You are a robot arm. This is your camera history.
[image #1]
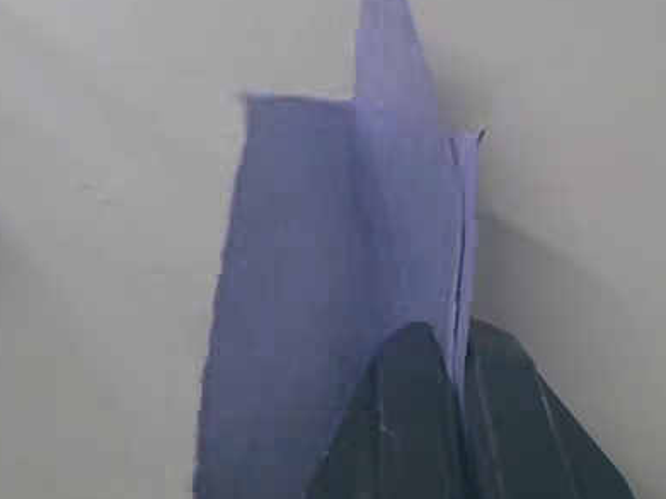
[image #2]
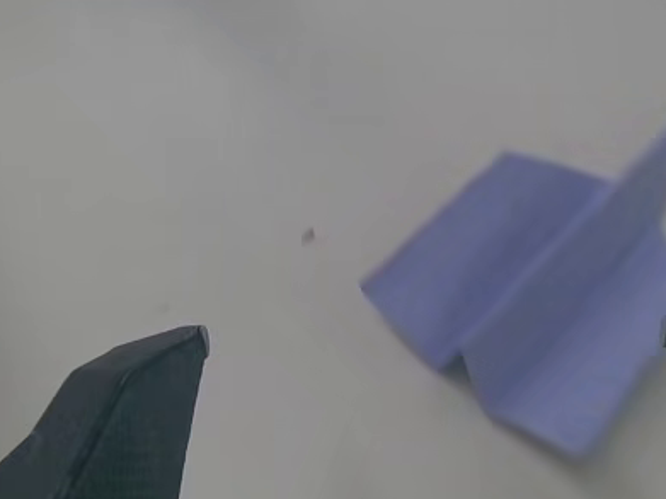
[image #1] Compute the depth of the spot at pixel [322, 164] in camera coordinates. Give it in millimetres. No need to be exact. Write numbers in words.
one hundred thirty-five millimetres
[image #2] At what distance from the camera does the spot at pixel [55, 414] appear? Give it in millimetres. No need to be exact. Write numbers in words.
seventy-one millimetres
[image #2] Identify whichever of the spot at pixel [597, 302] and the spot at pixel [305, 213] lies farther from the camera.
the spot at pixel [305, 213]
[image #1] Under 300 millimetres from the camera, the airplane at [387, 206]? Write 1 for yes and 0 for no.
1
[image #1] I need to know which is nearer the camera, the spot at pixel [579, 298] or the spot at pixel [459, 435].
the spot at pixel [459, 435]
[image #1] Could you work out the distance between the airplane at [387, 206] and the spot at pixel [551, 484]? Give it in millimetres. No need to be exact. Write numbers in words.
sixty-five millimetres
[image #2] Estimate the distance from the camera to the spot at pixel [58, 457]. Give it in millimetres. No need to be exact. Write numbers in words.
sixty-five millimetres
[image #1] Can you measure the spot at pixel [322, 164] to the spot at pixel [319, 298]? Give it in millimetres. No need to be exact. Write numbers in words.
thirty-five millimetres
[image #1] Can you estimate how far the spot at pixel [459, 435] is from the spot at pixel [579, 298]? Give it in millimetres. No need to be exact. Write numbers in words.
sixty millimetres
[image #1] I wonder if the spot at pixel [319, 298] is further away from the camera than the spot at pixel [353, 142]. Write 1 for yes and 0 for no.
0
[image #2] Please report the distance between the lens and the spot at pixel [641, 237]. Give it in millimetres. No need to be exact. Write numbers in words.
two hundred twenty-nine millimetres
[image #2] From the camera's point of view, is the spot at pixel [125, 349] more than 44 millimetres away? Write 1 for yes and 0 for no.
1
